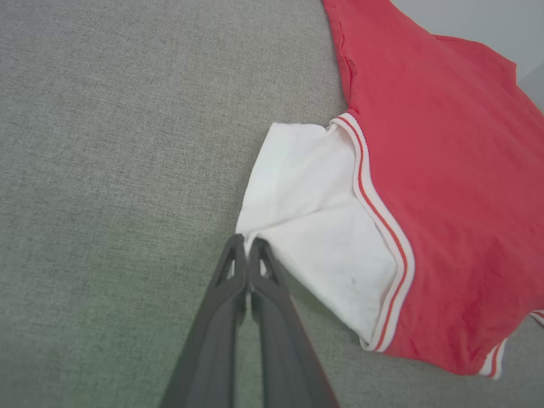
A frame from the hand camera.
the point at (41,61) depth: 15.3 centimetres
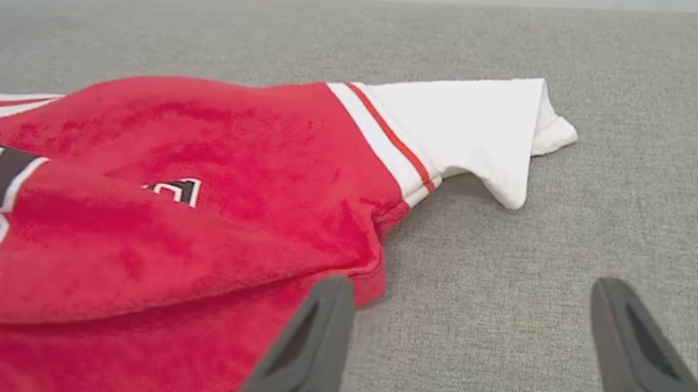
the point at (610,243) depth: 24.4 centimetres
